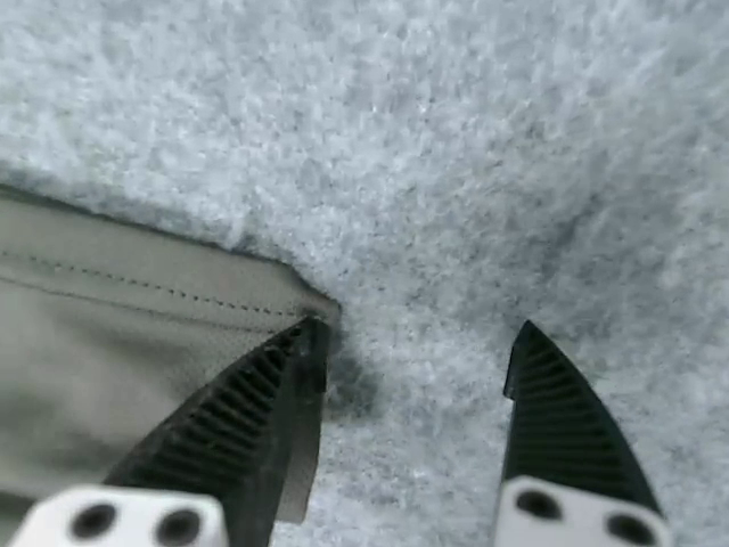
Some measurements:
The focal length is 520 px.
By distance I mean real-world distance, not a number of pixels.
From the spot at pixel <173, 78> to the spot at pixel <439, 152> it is 5.1 centimetres.
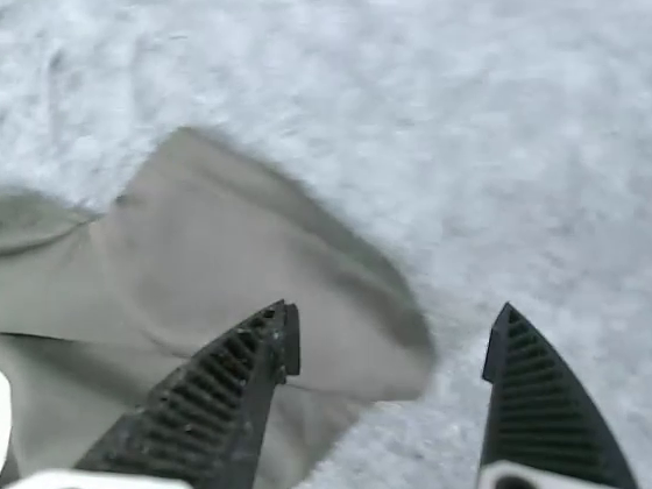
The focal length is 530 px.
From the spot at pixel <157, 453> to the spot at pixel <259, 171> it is 13.9 centimetres.
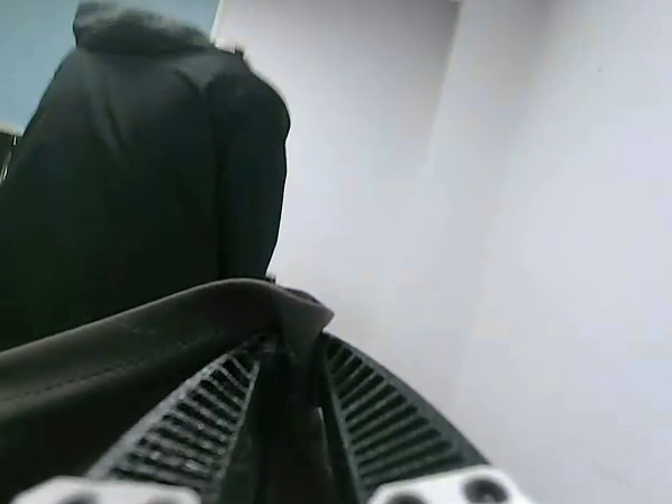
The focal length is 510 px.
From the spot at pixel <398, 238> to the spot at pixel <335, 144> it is 36.1 centimetres.
